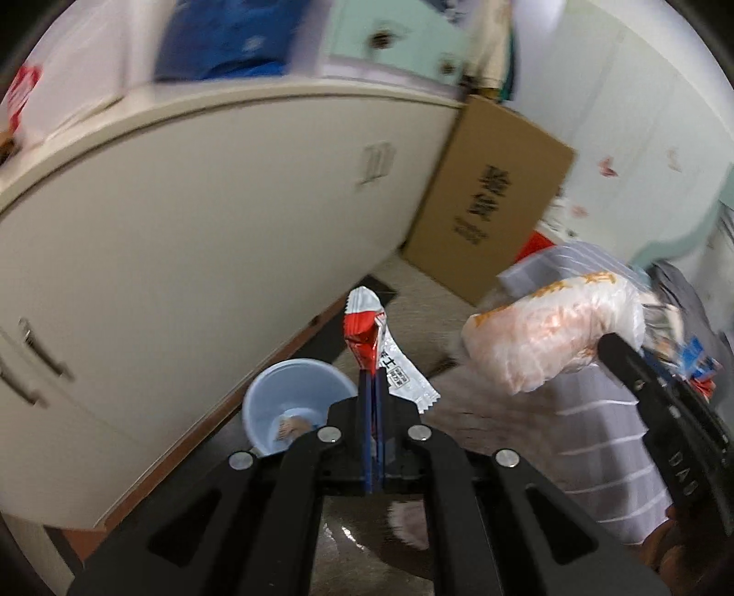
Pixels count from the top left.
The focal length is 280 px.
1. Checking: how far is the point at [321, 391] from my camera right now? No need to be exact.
Approximately 0.69m.
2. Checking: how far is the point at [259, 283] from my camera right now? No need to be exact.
Approximately 0.55m.
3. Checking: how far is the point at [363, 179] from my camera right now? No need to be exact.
Approximately 0.64m.
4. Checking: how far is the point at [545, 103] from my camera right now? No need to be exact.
Approximately 1.02m.
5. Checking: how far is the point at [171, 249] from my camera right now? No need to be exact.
Approximately 0.31m.
